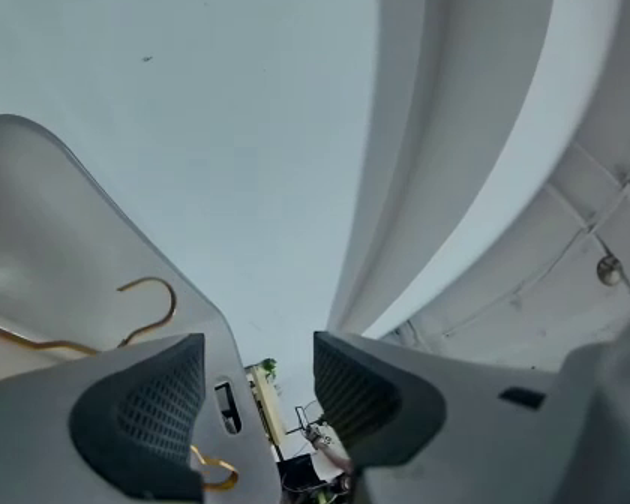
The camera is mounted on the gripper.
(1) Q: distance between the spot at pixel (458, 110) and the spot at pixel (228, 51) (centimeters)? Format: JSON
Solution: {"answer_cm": 39.3}
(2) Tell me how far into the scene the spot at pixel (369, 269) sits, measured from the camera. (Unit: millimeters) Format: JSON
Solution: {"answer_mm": 973}
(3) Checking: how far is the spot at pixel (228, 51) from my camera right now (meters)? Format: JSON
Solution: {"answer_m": 0.171}
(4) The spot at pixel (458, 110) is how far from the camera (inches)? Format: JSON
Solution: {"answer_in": 13.6}
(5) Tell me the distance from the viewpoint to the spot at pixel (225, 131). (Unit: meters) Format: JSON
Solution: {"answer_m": 0.243}
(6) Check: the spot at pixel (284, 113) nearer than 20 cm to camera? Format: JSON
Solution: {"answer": false}
